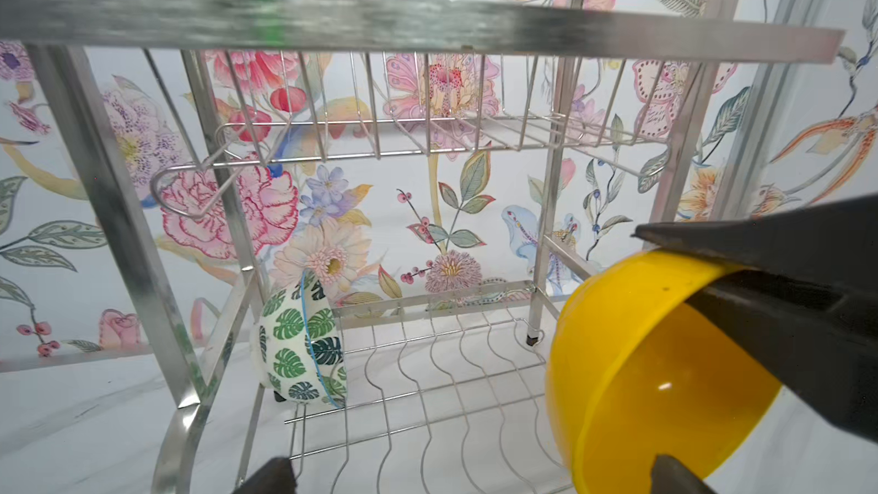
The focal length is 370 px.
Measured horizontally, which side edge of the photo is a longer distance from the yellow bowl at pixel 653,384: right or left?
left
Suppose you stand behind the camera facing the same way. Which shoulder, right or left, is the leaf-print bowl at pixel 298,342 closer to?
left
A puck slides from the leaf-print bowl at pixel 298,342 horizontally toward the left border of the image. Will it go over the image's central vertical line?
no
